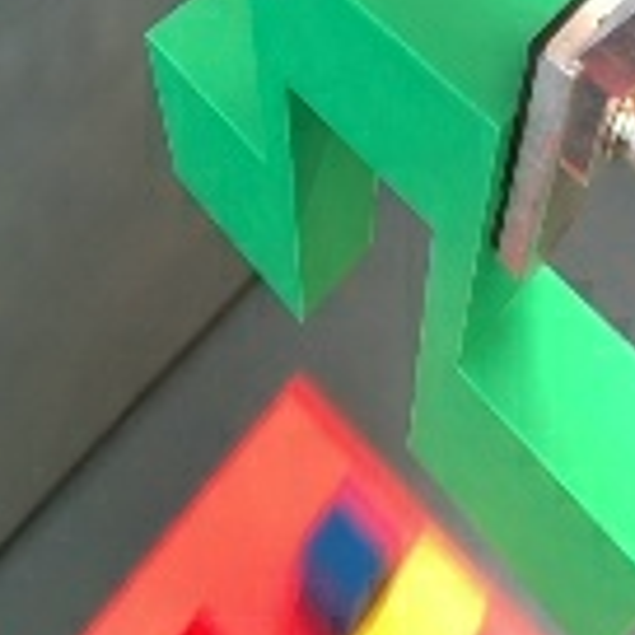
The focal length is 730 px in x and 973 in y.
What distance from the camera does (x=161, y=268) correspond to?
457 millimetres

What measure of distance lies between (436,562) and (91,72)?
0.927ft

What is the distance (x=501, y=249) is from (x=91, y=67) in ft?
1.149

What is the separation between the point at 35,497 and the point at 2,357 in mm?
63

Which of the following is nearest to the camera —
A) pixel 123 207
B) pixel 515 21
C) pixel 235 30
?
pixel 515 21

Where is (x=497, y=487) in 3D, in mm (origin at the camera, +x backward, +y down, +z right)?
(-179, 31, 44)

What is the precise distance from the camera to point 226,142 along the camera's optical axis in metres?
0.205

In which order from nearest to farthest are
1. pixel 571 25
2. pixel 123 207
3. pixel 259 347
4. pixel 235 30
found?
pixel 571 25 < pixel 235 30 < pixel 123 207 < pixel 259 347

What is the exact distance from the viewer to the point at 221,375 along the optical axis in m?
0.468

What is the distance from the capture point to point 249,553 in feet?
1.193

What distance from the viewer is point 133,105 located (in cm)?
44.2

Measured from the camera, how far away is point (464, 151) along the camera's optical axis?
0.413 feet

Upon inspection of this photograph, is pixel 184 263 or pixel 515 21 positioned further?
pixel 184 263

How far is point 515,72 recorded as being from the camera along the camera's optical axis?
4.77 inches

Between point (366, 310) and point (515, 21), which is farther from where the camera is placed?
point (366, 310)

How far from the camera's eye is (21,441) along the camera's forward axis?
42.4 centimetres

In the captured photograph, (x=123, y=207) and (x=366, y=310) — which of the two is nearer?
(x=123, y=207)

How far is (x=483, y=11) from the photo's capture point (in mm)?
128

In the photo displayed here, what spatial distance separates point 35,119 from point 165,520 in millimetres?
186

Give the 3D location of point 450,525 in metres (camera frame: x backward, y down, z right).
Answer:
(-0.421, 0.089, 0.076)

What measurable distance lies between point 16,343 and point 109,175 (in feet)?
0.291

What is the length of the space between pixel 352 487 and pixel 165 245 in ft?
0.559

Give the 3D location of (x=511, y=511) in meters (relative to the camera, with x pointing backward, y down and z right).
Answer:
(-0.178, 0.035, 0.047)
